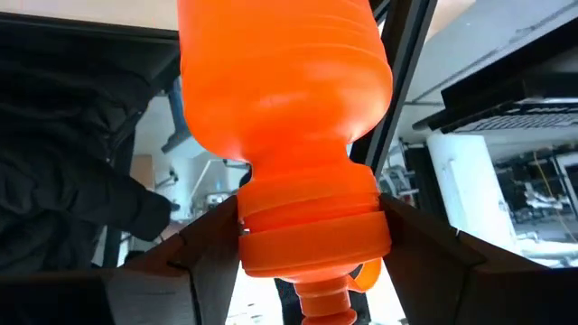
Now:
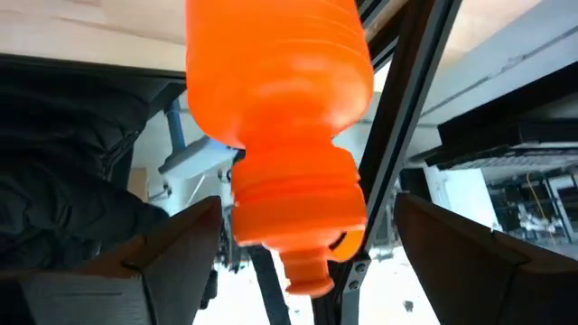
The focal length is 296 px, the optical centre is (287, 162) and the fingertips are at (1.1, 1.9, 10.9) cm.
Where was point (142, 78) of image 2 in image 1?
[142, 42]
